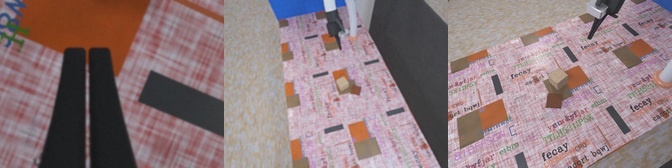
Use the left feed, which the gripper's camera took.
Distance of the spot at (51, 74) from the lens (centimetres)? 32.7 cm
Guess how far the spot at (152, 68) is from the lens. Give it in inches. 13.5 in
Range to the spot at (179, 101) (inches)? 14.0 in
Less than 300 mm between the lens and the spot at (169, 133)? no
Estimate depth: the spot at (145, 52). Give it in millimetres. 340 mm
